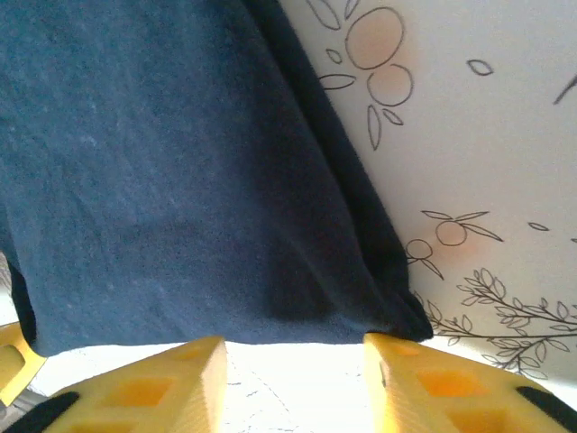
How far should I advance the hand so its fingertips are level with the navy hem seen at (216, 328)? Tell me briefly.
Looks like 2.8 centimetres.

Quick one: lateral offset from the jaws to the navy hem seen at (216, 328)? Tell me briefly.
From here, 2.8 centimetres to the left.

